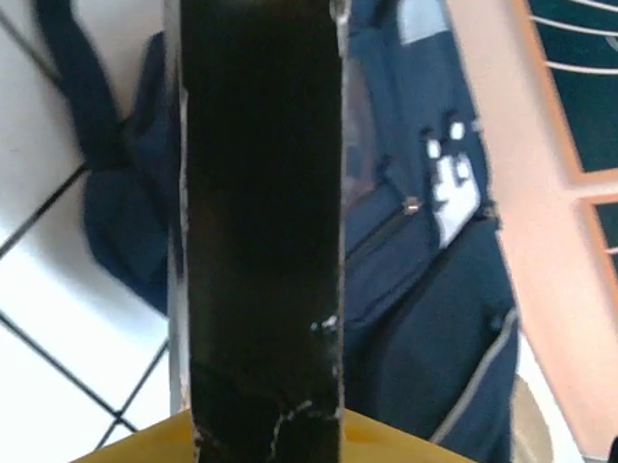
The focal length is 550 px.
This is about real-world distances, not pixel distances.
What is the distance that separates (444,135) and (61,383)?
1.060 feet

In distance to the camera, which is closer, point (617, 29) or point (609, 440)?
point (617, 29)

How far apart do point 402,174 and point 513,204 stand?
12.82 inches

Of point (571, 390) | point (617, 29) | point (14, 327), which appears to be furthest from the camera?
point (571, 390)

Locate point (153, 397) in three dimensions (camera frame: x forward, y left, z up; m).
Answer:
(0.285, 0.083, -0.089)

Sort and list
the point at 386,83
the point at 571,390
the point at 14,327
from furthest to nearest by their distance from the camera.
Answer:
1. the point at 571,390
2. the point at 386,83
3. the point at 14,327

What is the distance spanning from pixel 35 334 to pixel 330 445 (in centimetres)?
22.7

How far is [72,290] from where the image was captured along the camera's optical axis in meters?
0.25

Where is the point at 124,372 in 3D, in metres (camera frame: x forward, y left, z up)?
(0.272, 0.095, -0.073)

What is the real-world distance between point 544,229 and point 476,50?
0.23m

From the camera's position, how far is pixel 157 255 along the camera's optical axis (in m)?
0.25

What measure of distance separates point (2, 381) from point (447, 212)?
0.32 meters

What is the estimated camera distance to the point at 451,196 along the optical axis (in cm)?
43.3

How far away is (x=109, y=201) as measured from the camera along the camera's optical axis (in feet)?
0.80

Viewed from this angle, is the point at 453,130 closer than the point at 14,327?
No

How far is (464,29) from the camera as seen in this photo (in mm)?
517

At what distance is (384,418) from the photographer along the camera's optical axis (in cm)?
32.5

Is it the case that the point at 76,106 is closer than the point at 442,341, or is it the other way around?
the point at 76,106

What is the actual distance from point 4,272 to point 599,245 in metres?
0.61

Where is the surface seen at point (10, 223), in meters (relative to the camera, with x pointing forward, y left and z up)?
(0.233, 0.134, 0.003)

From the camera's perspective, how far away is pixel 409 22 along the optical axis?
38.1 cm

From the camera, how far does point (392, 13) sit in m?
0.36

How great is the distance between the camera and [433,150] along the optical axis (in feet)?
1.34
